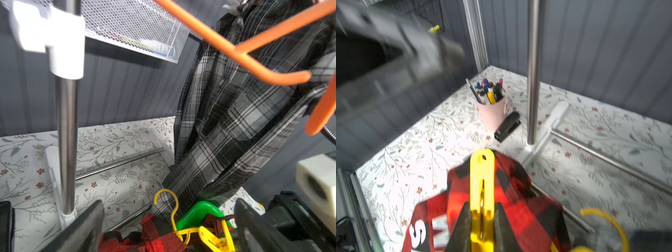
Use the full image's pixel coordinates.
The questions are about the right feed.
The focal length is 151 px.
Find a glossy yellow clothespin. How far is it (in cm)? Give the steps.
Pixel: (476, 175)
Endpoints: (470, 205), (494, 205)
Apparent size = 494 − 470 = 24 px
Physical size ≈ 1.3 cm
Distance = focal length × physical size ÷ apparent size = 151 × 1.3 ÷ 24 = 8.2 cm
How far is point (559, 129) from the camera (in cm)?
46.3
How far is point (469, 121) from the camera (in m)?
0.570
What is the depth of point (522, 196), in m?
0.224
